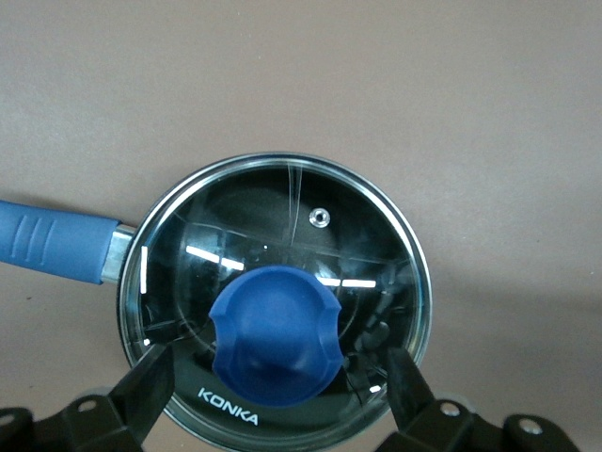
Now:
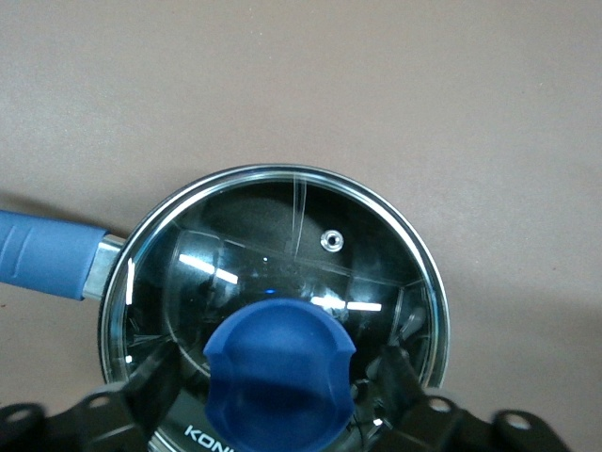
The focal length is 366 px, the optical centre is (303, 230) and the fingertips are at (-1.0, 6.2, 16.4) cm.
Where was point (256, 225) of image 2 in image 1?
[254, 213]
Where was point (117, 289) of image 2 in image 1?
[131, 273]
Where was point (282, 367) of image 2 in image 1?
[279, 327]
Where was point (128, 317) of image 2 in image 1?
[143, 304]
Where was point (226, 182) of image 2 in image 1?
[224, 170]
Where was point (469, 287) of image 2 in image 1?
[458, 262]
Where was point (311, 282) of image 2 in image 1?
[306, 262]
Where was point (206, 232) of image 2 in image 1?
[209, 223]
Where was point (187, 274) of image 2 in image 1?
[195, 263]
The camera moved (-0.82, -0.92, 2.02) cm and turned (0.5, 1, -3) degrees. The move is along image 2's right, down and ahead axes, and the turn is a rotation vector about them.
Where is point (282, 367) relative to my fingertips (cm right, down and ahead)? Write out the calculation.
Same point in image 1: (279, 327)
Lens distortion: small
Without the rotation = (279, 327) rotated by (-0.5, -1, 3) degrees = (267, 329)
Parallax in y = 329 - 367 = -38 px
Pixels from centre = 329 - 230 = 99 px
Depth = (focal length * move down - pixels from centre * move ahead) / parallax = (366 * (-0.92) - 99 * 2.02) / (-38) = (-336.72 - 199.98) / (-38) = -536.7 / (-38) = 14.1 cm
Right of the camera = (x - centre x) * depth / focal length = (282 - 303) * 14.1 / 366 = -0.8 cm
Down from the camera = (y - centre y) * depth / focal length = (367 - 230) * 14.1 / 366 = 5.3 cm
From the fingertips = (right, down, depth) - fingertips = (-0.8, 5.3, 14.1) - (-1.0, 6.2, 16.4) = (0.2, -0.9, -2.3) cm
Would closing now pinch that exact spot? maybe
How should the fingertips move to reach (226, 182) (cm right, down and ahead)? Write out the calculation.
Same point in image 1: (224, 170)
Lens distortion: small
Without the rotation = (224, 170) rotated by (-0.5, -1, 3) degrees = (221, 169)
Parallax in y = 169 - 182 = -13 px
Pixels from centre = 169 - 230 = -61 px
Depth = (focal length * move down - pixels from centre * move ahead) / parallax = (366 * (-0.92) - (-61) * 2.02) / (-13) = (-336.72 - (-123.22)) / (-13) = -213.5 / (-13) = 16.4 cm
Right of the camera = (x - centre x) * depth / focal length = (226 - 303) * 16.4 / 366 = -3.5 cm
Down from the camera = (y - centre y) * depth / focal length = (182 - 230) * 16.4 / 366 = -2.2 cm
From the fingertips = (right, down, depth) - fingertips = (-3.5, -2.2, 16.4) - (-1.0, 6.2, 16.4) = (-2.5, -8.4, 0.0) cm
Would closing now pinch that exact spot? no
